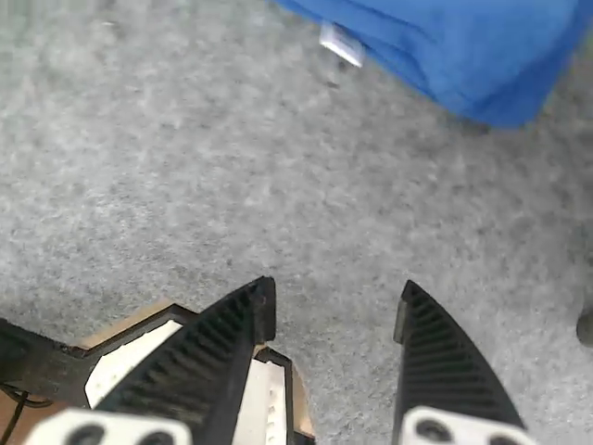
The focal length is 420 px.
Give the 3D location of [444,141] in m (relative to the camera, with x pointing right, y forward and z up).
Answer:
(0.059, 0.177, 0.034)

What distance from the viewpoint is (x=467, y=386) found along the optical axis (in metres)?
0.09

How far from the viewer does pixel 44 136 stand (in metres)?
0.17

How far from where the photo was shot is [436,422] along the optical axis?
0.07m

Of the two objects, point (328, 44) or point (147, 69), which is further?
point (147, 69)

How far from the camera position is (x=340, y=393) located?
235 mm

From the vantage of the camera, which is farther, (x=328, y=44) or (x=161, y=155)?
(x=161, y=155)

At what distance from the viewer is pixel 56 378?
0.23 metres

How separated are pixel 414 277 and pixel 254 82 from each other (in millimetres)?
117

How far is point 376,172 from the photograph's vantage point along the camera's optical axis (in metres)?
0.18

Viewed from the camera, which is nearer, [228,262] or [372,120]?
[372,120]

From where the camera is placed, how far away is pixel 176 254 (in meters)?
0.20

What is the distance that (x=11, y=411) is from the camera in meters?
0.24

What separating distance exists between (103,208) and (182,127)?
0.176 feet

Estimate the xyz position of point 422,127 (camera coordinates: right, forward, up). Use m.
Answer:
(0.049, 0.174, 0.040)

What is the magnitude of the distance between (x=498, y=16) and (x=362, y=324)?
0.482 feet

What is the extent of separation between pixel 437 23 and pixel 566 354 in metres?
0.19
